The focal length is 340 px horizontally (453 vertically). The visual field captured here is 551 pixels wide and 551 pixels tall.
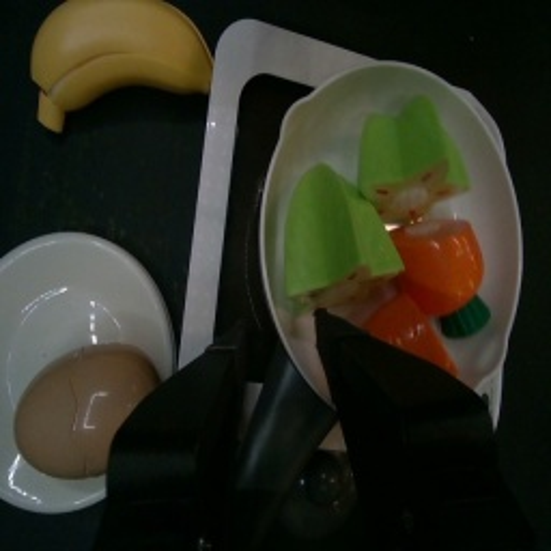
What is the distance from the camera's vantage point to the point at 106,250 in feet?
0.56

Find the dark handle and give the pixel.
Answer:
[291,422]

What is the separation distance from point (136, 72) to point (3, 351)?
0.12 m

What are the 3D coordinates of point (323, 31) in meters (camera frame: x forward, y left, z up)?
(0.211, -0.030, 0.117)

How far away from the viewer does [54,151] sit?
180mm

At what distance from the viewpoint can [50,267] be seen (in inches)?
6.54

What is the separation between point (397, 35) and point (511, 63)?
8.9 centimetres

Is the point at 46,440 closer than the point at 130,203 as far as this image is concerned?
Yes

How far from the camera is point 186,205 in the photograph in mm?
191

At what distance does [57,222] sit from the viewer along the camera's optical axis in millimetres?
178

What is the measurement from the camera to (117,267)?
0.563 feet

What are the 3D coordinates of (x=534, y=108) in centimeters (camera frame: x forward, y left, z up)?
(23.9, -18.4, 9.1)

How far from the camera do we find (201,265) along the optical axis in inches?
6.64

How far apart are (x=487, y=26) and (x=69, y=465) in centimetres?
31.6

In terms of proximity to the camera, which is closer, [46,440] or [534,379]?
[46,440]

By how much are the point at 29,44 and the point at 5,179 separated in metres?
0.06

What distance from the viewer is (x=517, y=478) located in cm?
22.1
